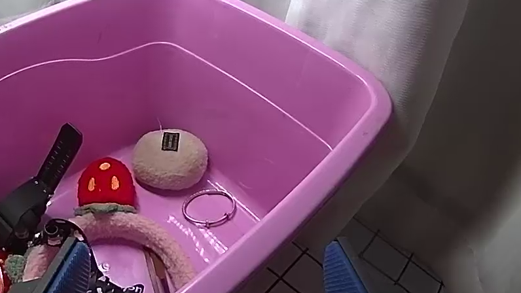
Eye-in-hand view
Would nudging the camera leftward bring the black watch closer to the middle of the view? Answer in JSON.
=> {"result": "yes"}
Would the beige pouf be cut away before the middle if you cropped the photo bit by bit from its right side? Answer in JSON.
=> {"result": "no"}
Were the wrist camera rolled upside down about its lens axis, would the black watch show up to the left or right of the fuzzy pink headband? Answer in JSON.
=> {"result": "right"}
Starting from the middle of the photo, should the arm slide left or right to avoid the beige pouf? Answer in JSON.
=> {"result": "right"}
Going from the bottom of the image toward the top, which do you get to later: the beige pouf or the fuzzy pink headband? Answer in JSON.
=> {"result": "the beige pouf"}
